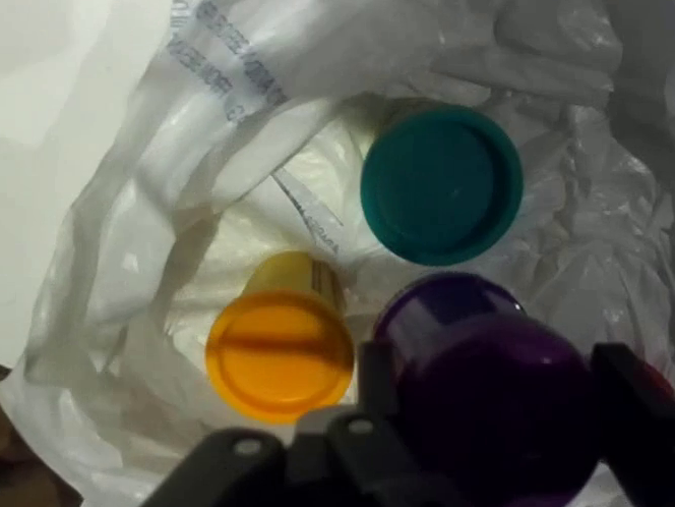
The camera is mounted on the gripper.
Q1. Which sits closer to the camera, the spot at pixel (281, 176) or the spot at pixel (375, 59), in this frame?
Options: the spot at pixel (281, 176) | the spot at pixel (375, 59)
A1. the spot at pixel (375, 59)

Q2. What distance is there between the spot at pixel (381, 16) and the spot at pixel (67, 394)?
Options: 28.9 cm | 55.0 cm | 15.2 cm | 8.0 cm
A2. 15.2 cm

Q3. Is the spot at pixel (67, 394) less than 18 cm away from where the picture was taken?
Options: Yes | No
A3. No

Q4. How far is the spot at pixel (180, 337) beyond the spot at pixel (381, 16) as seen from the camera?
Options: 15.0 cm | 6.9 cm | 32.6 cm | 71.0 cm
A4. 6.9 cm

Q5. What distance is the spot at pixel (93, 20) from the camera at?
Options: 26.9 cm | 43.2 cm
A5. 26.9 cm

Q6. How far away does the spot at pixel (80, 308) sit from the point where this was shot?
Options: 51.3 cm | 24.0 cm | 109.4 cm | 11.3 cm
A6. 24.0 cm

